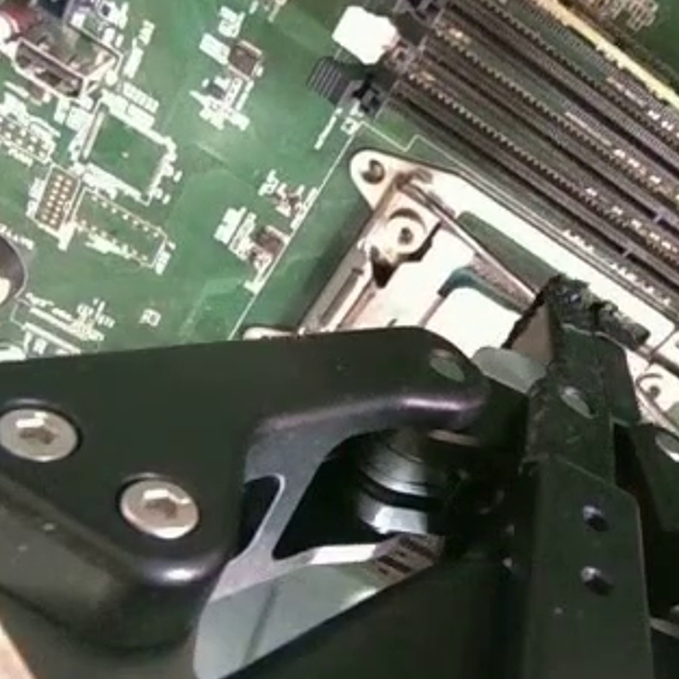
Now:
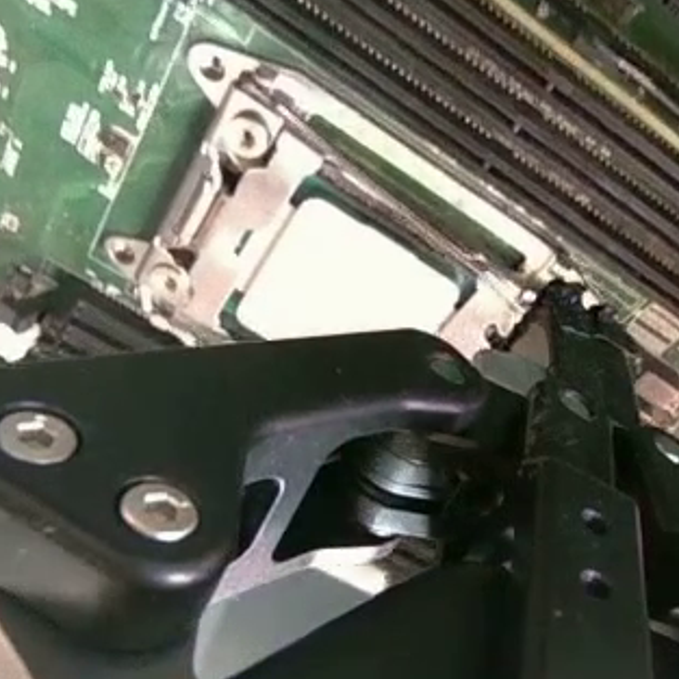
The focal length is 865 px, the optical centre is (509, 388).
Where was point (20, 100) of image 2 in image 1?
[180, 206]
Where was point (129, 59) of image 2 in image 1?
[291, 167]
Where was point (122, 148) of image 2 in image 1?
[274, 246]
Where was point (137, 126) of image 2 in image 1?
[291, 226]
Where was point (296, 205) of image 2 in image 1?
[443, 294]
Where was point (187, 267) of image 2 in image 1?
hidden
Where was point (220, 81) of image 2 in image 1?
[378, 184]
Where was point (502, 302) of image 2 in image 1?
hidden
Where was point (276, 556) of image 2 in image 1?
on the gripper
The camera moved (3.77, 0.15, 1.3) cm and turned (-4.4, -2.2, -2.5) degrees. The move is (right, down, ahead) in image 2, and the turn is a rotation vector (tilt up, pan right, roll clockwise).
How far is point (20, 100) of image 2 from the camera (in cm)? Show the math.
Same point in image 1: (180, 206)
Lens distortion: too large to triangulate
Estimated depth ≈ 17.8 cm
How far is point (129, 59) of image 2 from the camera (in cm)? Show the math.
Same point in image 1: (291, 167)
Lens distortion: small
With the camera's turn undone = (291, 167) rotated by (4.4, 2.2, 2.5) degrees = (333, 88)
Disparity in x = 333 − 129 = 204 px
Pixels from centre = 333 − 509 = -176 px
Depth = (focal length × move right − pixels from centre × move ahead) ÷ disparity = (865 × 3.77 − (-176) × 1.3) ÷ 204 = (3261.05 − (-228.8)) ÷ 204 = 3489.85 ÷ 204 = 17.1 cm
